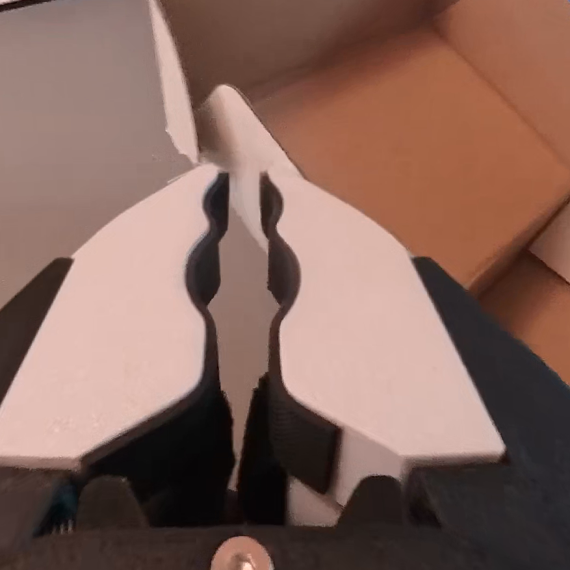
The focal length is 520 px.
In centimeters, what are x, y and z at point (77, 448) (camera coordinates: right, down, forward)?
(-2.6, 1.9, 6.6)

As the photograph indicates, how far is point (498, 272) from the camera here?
9.15 inches

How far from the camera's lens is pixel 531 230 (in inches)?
8.63

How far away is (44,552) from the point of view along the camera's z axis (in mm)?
54

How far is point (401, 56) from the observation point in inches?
8.81

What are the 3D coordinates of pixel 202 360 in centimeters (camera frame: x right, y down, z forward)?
(-1.2, 1.0, 7.7)

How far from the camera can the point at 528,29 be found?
0.690 ft

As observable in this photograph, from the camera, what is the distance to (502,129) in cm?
22.7

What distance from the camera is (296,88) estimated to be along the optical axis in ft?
0.669

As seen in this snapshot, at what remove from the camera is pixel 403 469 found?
67mm

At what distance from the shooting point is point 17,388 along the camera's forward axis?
7.2 centimetres
